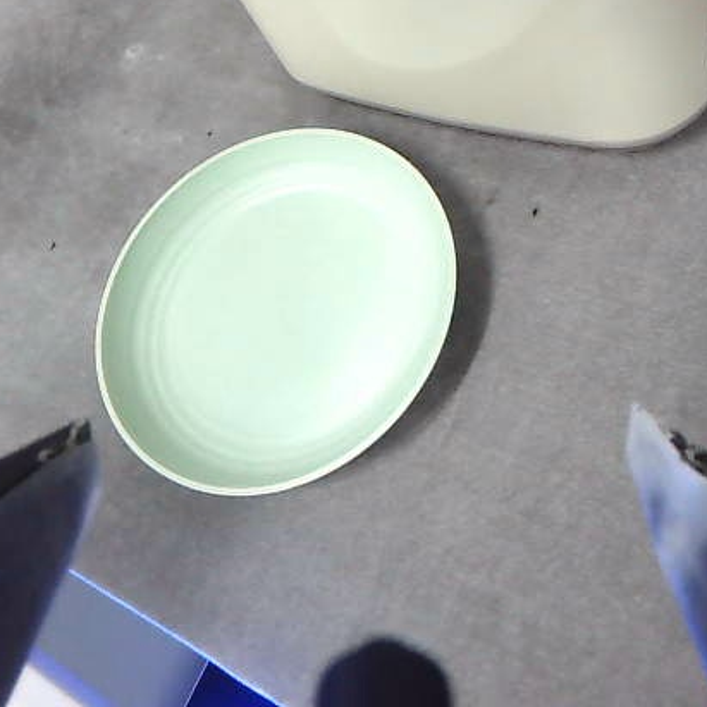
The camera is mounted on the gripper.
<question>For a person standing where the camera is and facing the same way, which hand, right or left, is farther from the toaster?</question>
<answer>left</answer>
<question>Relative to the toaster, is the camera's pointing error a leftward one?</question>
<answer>yes</answer>
